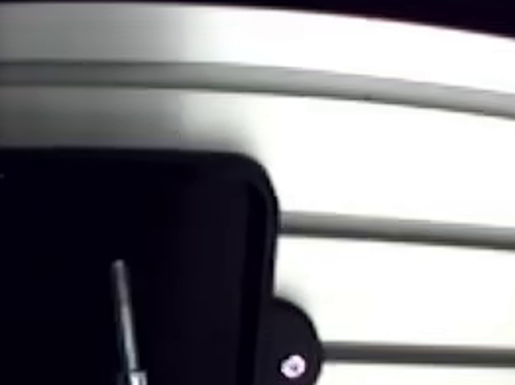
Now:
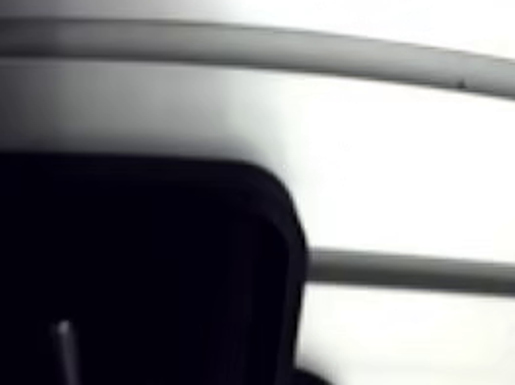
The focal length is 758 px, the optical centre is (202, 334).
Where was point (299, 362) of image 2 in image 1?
[277, 292]
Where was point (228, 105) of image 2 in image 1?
[228, 116]
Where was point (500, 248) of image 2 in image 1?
[416, 209]
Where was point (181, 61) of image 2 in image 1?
[197, 89]
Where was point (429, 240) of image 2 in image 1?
[365, 205]
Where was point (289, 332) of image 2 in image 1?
[271, 263]
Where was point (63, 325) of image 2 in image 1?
[118, 262]
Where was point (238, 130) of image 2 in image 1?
[235, 133]
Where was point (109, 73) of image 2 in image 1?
[150, 96]
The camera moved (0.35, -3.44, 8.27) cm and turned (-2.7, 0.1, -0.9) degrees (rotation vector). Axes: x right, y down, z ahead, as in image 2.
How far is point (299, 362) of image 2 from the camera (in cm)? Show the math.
Match in image 1: (277, 292)
Lens distortion: small
Without the rotation = (277, 292) rotated by (2.7, -0.1, 0.9) degrees = (277, 257)
Parallax in y = 257 - 362 = -105 px
Pixels from centre = 257 - 334 = -77 px
Depth = (focal length · move down - pixels from centre · move ahead) / parallax = (758 · (-3.44) - (-77) · 8.27) / (-105) = (-2607.52 - (-636.79)) / (-105) = -1970.73 / (-105) = 18.8 cm
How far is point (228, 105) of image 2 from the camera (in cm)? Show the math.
Match in image 1: (228, 116)
Lens distortion: too large to triangulate
Depth by eye ≈ 15.7 cm
